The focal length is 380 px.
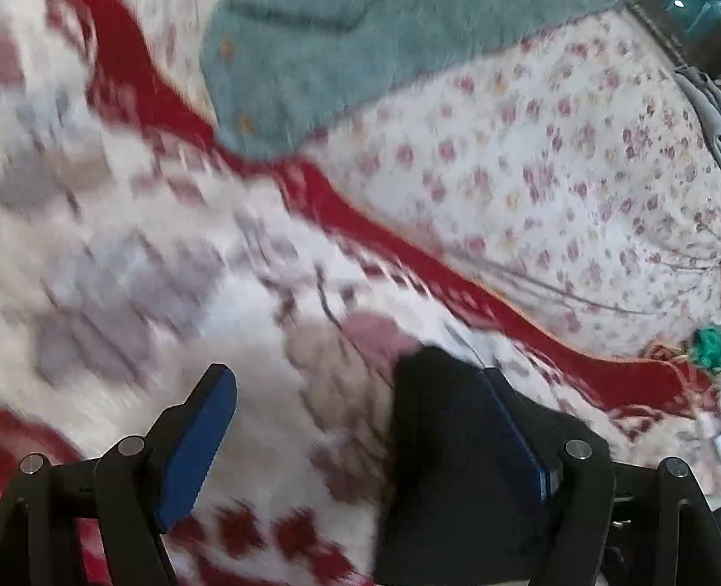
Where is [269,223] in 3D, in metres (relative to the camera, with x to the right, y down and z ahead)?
(-0.082, -0.062, 0.331)

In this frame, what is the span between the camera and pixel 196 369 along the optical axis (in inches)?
7.93

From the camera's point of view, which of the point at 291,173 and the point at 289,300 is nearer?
the point at 289,300

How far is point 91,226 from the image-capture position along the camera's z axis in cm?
22.3

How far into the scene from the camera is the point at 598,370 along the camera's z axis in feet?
1.879

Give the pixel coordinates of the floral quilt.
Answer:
[543, 173]

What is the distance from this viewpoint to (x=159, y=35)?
0.396 metres

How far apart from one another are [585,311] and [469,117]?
1.209ft

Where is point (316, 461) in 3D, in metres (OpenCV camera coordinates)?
(-0.026, 0.099, 0.207)

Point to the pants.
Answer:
[451,467]

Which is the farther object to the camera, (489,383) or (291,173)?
(291,173)

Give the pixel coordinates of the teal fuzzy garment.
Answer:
(377, 32)

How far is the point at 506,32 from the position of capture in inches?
16.56

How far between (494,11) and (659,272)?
578 mm

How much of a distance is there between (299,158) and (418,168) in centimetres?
15.8

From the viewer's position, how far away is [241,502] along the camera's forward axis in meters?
0.163

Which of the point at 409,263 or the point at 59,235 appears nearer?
the point at 59,235

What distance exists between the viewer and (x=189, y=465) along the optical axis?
8.0 centimetres

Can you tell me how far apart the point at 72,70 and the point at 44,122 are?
7.1 cm

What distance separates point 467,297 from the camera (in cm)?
46.9
